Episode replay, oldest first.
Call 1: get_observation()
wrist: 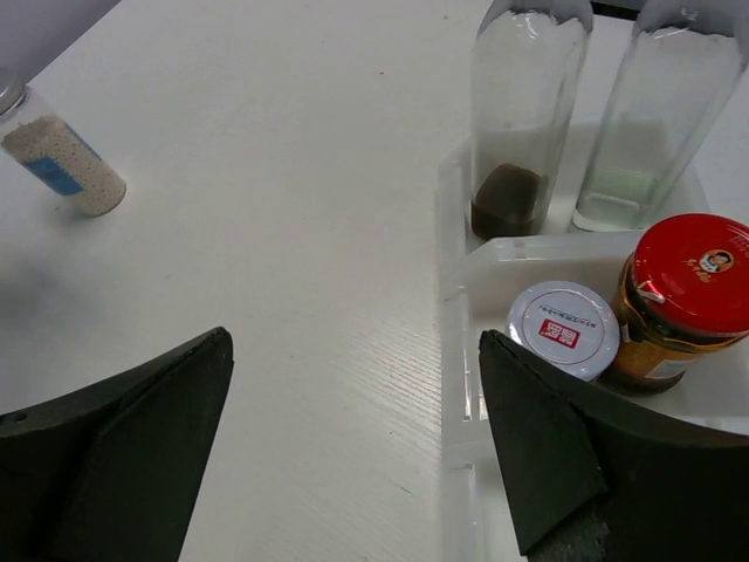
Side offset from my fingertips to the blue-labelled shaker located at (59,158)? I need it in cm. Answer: 30.4 cm to the left
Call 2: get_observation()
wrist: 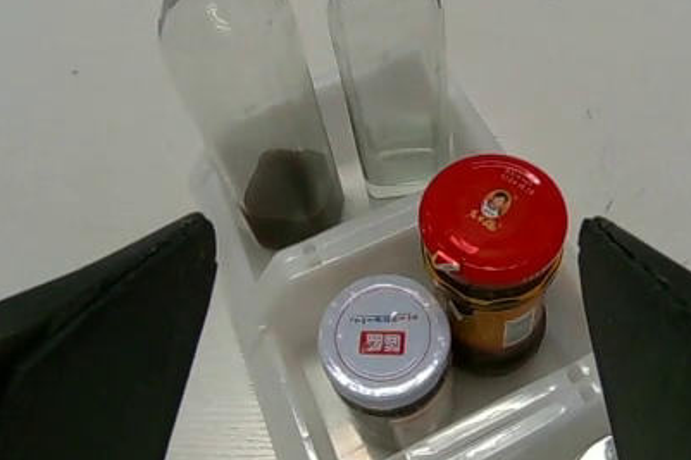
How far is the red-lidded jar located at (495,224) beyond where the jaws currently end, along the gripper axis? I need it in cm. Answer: 8.0 cm
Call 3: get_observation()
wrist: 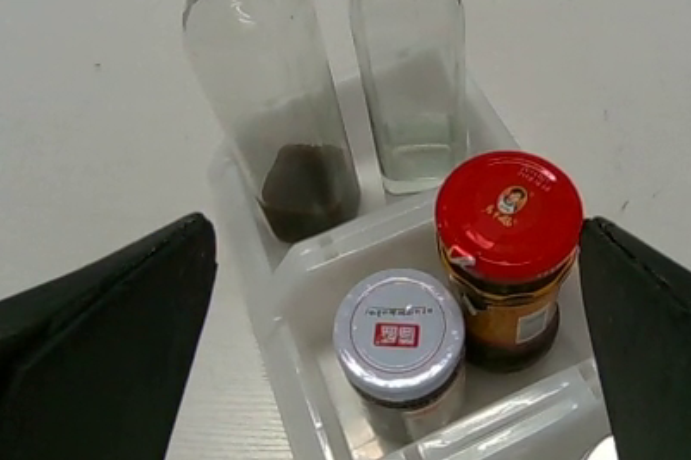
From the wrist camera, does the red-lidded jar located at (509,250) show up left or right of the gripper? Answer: right
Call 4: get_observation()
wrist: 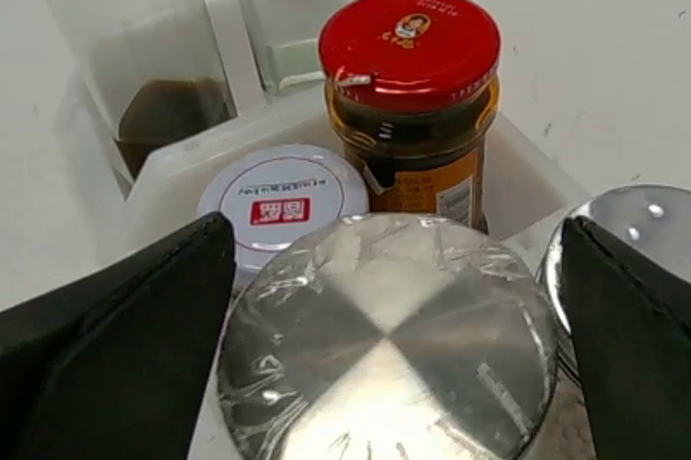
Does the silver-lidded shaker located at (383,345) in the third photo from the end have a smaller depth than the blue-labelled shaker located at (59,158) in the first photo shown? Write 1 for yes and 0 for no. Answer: 1
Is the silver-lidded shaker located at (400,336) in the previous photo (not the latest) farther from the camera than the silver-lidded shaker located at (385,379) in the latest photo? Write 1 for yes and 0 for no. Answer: 1
